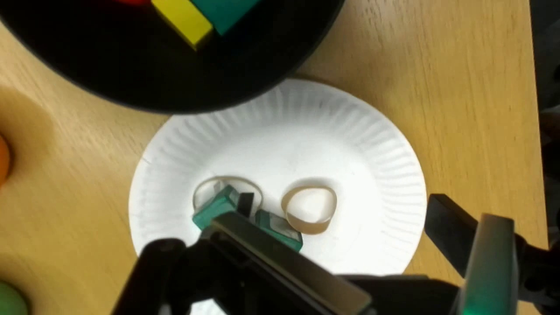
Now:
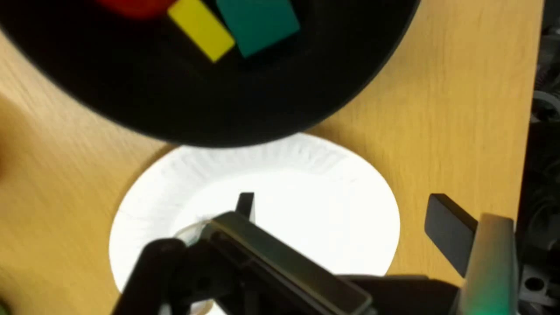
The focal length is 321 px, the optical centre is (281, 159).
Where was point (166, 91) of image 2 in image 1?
[149, 73]
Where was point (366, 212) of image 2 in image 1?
[368, 198]
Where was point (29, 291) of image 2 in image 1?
[46, 283]
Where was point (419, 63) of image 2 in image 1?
[401, 34]
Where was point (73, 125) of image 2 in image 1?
[77, 116]
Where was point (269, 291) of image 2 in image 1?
on the gripper
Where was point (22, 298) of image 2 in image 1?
[40, 291]
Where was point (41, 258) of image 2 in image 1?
[55, 249]
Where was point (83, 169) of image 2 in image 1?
[87, 158]
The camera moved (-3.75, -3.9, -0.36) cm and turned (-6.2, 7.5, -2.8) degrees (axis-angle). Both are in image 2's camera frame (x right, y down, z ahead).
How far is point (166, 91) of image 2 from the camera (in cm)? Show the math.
In image 1: (149, 73)
Lens distortion: small
With the camera's turn undone = (149, 73) rotated by (6.2, -7.5, 2.8) degrees = (96, 19)
Disparity in y = 19 − 91 = -72 px
Pixels from centre = 19 − 159 = -140 px
Depth = (focal length × move down − pixels from centre × move ahead) / disparity = (321 × (-3.9) − (-140) × (-0.36)) / (-72) = (-1251.9 − 50.4) / (-72) = -1302.3 / (-72) = 18.1 cm
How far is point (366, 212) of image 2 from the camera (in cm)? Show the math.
In image 1: (368, 198)
Lens distortion: small
With the camera's turn undone = (368, 198) rotated by (6.2, -7.5, 2.8) degrees = (323, 166)
Disparity in y = 166 − 212 = -46 px
Pixels from centre = 166 − 159 = 7 px
Depth = (focal length × move down − pixels from centre × move ahead) / disparity = (321 × (-3.9) − 7 × (-0.36)) / (-46) = (-1251.9 − (-2.52)) / (-46) = -1249.38 / (-46) = 27.2 cm
